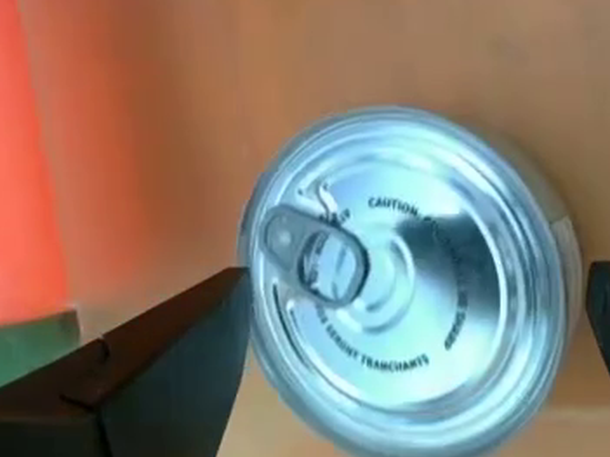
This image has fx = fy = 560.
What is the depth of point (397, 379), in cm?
11.5
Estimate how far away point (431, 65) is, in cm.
15.8
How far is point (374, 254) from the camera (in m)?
0.115
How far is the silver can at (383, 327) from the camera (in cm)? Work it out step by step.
Real size ≈ 7.2 cm
Edges: (329, 436), (479, 136)
Apparent size = √((479 − 329)² + (436 − 136)²) = 335 px
Distance from the camera = focal length × real size / apparent size = 560 × 7.2 / 335 = 12.0 cm
